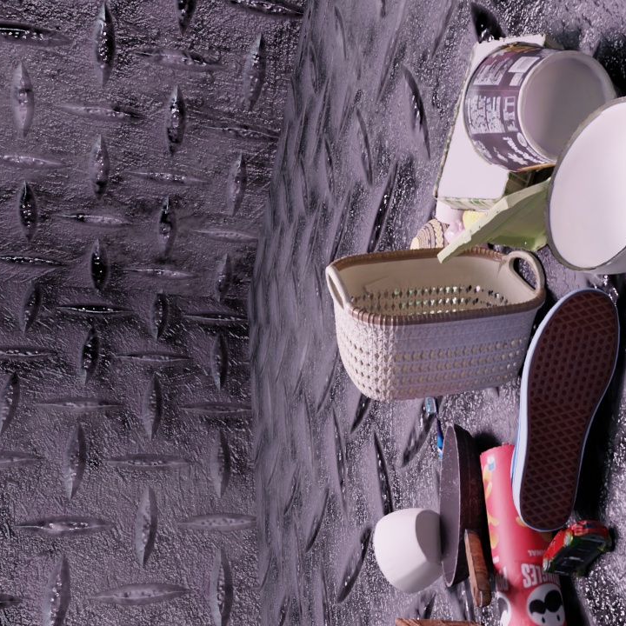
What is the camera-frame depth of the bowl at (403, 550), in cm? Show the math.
Edges: (406, 508), (407, 593)
Real size across the line of sight: about 11.8 cm
Apparent size = sqrt((407 - 406)^2 + (593 - 508)^2) = 85 px
Focal length: about 800 px
Distance from the camera = focal length * real size / apparent size = 800 * 11.8 / 85 = 111.1 cm
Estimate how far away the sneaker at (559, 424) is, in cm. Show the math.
Edges: (592, 288), (522, 523)
Real size across the line of sight: about 24.7 cm
Apparent size = sqrt((592 - 522)^2 + (523 - 288)^2) = 245 px
Distance from the camera = focal length * real size / apparent size = 800 * 24.7 / 245 = 80.7 cm
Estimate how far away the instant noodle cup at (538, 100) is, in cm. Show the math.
Edges: (462, 97), (616, 97)
Real size across the line of sight: about 15.4 cm
Apparent size = 616 - 462 = 154 px
Distance from the camera = focal length * real size / apparent size = 800 * 15.4 / 154 = 80.0 cm
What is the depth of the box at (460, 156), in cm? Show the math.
Edges: (519, 37), (472, 210)
Real size across the line of sight: about 20.8 cm
Apparent size = sqrt((519 - 472)^2 + (210 - 37)^2) = 179 px
Distance from the camera = focal length * real size / apparent size = 800 * 20.8 / 179 = 93.0 cm
